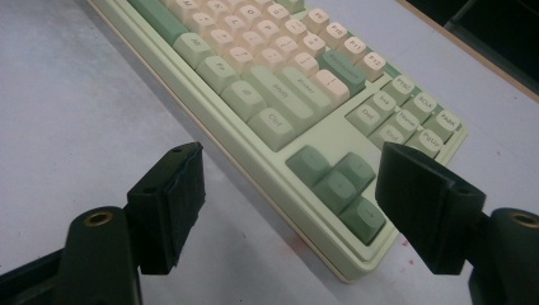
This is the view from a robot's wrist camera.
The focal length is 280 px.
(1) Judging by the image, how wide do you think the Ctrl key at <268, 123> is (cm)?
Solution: 2.2
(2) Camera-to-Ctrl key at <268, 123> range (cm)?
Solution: 14.8
